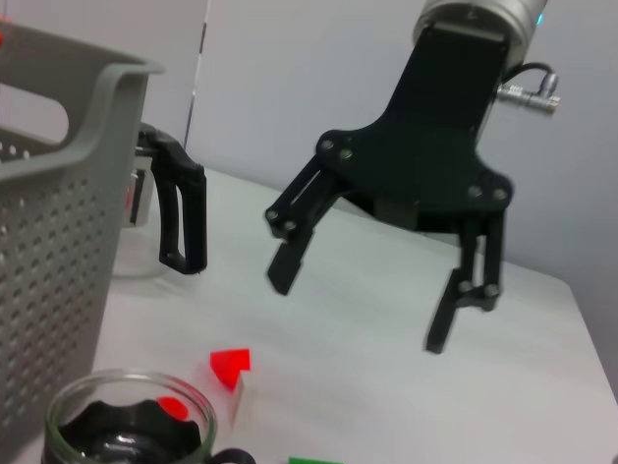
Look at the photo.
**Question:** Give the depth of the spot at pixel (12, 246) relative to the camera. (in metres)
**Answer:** 0.234

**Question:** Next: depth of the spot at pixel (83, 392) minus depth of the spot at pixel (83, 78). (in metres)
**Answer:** -0.052

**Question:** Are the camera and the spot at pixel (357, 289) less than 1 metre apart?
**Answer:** yes

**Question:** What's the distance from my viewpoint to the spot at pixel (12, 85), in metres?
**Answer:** 0.357

